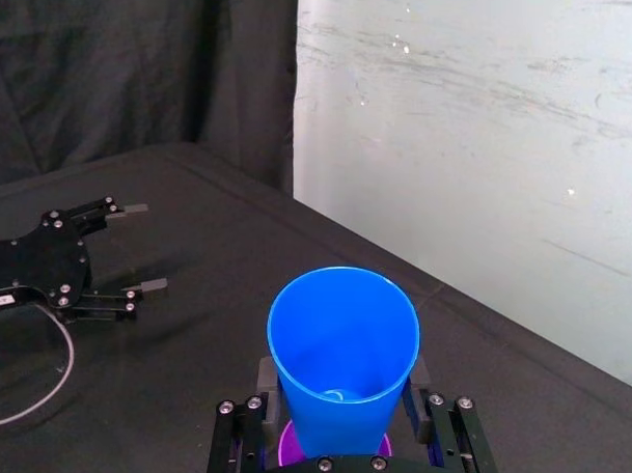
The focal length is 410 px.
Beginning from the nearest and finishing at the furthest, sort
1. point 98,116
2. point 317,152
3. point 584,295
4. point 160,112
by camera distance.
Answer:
point 584,295 → point 98,116 → point 160,112 → point 317,152

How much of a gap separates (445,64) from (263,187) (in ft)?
1.157

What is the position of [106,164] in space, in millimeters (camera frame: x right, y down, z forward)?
(-362, -125, 702)

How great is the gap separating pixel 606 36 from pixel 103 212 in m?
0.594

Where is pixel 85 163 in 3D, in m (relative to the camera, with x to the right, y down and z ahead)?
(-0.399, -0.127, 0.703)

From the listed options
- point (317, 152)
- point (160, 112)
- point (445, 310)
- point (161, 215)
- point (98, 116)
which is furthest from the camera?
point (317, 152)

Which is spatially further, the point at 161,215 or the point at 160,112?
the point at 160,112

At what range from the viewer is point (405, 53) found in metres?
0.700

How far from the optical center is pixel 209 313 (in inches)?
16.71

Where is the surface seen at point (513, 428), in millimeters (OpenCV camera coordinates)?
(161, 157, 330)

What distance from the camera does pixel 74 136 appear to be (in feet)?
2.240

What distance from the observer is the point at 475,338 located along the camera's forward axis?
407mm

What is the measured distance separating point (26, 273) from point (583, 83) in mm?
642

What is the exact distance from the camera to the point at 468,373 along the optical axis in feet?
1.222

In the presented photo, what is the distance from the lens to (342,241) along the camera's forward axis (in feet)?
1.765

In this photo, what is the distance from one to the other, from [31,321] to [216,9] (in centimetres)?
60.0

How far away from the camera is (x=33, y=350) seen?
37.7cm

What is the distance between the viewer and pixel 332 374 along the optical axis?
0.649ft

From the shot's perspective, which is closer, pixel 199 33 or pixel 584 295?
pixel 584 295

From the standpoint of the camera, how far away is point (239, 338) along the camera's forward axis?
0.399 m

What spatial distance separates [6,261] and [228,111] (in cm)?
60.7

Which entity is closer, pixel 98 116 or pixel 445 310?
pixel 445 310

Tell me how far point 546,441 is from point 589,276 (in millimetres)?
380
